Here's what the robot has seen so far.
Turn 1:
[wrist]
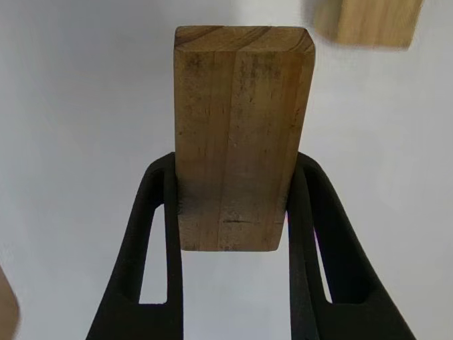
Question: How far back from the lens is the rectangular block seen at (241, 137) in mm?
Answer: 112 mm

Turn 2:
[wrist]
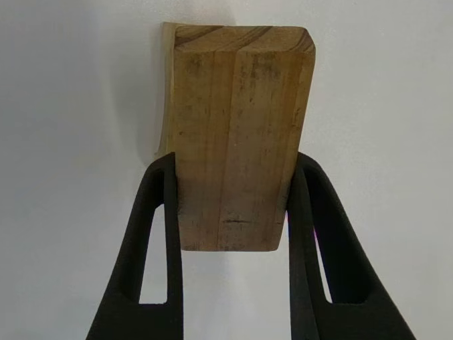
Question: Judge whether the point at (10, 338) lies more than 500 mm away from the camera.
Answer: No

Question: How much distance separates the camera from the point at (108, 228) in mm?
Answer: 190 mm

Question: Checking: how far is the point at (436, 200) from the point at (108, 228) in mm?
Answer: 174 mm

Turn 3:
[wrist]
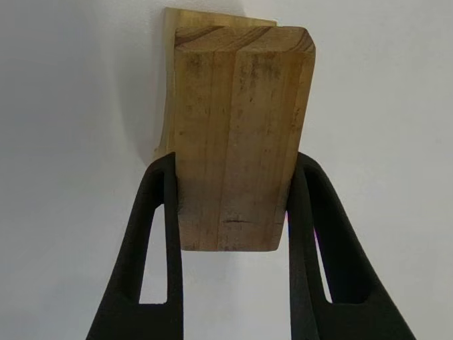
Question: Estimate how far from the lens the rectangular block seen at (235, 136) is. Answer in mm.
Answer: 115 mm

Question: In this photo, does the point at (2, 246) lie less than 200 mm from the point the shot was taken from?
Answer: Yes

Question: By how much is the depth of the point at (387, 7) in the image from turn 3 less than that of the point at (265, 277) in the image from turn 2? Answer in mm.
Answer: 39 mm

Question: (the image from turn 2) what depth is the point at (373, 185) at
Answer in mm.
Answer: 227 mm

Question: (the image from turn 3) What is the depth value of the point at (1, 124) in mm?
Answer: 152 mm

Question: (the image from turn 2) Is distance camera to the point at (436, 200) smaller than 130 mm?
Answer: No

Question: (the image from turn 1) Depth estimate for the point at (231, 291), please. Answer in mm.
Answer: 274 mm

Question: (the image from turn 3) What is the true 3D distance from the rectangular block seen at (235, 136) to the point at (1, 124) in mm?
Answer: 93 mm

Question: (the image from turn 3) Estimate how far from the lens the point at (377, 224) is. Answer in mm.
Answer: 224 mm

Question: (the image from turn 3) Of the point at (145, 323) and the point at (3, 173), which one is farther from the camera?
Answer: The point at (3, 173)

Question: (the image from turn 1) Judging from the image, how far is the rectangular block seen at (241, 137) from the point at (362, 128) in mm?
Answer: 142 mm

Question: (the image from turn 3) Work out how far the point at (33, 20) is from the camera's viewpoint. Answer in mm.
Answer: 144 mm

